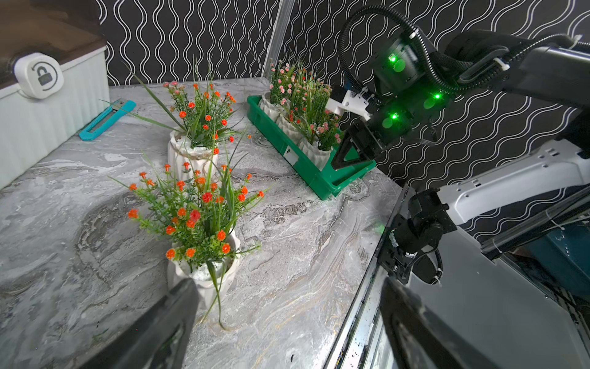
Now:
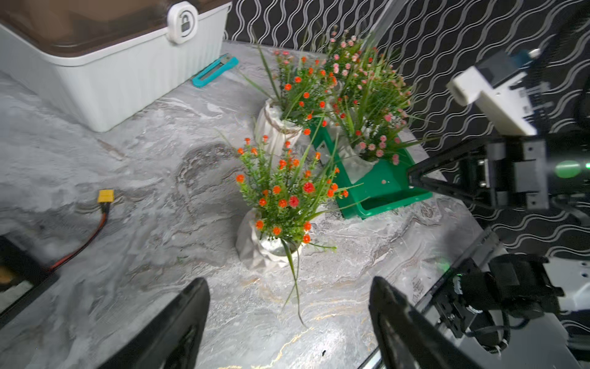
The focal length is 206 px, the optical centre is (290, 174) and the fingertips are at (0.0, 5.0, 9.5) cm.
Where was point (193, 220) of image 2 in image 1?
[109, 285]
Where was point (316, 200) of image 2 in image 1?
[228, 209]
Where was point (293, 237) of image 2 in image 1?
[216, 253]
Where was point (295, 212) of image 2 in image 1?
[209, 228]
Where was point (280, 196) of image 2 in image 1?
[187, 217]
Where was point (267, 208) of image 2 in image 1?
[181, 235]
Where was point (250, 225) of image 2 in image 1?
[173, 262]
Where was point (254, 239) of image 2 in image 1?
[179, 273]
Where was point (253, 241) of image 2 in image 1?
[179, 276]
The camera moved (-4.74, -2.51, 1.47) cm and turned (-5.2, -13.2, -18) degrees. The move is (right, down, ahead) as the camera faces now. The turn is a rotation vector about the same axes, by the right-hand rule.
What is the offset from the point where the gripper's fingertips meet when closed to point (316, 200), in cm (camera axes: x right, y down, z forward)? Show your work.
Match in image 1: (228, 209)
Lens distortion: small
Corrected for the turn = (228, 209) rotated by (5.2, 13.2, 18) degrees = (272, 177)
Shift in x = 272 − 316 = -44 px
Pixels from centre = 272 − 290 = -18 px
Depth = (focal length × move right − pixels from centre × move ahead) ÷ shift = (206 × (-4.74) − (-18) × 1.47) ÷ (-44) = (-976.44 − (-26.46)) ÷ (-44) = -949.98 ÷ (-44) = 21.6 cm
Right of the camera = (x − centre x) × depth ÷ focal length = (316 − 290) × 21.6 ÷ 206 = 2.7 cm
Down from the camera = (y − centre y) × depth ÷ focal length = (200 − 174) × 21.6 ÷ 206 = 2.7 cm
From the fingertips = (right, down, depth) − fingertips = (2.7, 2.7, 21.6) − (0.0, 5.0, 9.5) = (2.7, -2.3, 12.1) cm
Between the fingers? no
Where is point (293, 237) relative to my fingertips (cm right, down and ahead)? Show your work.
Match in image 1: (216, 253)
Lens distortion: small
Corrected for the turn = (216, 253) rotated by (5.2, 13.2, 18) degrees = (251, 211)
Shift in x = 251 − 293 = -42 px
Pixels from centre = 251 − 290 = -39 px
Depth = (focal length × move right − pixels from centre × move ahead) ÷ shift = (206 × (-4.74) − (-39) × 1.47) ÷ (-42) = (-976.44 − (-57.33)) ÷ (-42) = -919.11 ÷ (-42) = 21.9 cm
Right of the camera ≈ 0.3 cm
Down from the camera ≈ 6.2 cm
From the fingertips = (right, down, depth) − fingertips = (0.3, 6.2, 21.9) − (0.0, 5.0, 9.5) = (0.3, 1.2, 12.4) cm
Between the fingers? no
